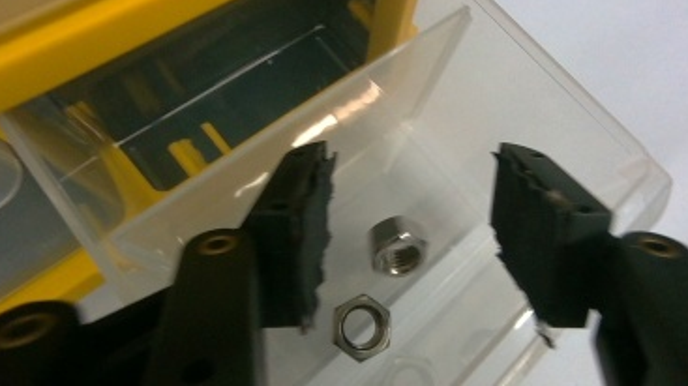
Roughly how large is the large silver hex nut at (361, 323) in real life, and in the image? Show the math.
Real size ≈ 2.1 cm
Edges: (361, 295), (361, 360)
Size in the image = 360 - 295 = 65 px
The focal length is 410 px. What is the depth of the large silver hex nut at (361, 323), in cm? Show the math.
Distance from the camera = focal length * real size / size in the image = 410 * 2.1 / 65 = 13.2 cm
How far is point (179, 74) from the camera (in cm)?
17.1
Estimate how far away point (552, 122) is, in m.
0.125
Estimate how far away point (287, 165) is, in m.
0.092
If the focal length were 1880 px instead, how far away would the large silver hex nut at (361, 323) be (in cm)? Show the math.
Distance from the camera = focal length * real size / size in the image = 1880 * 2.1 / 65 = 60.7 cm
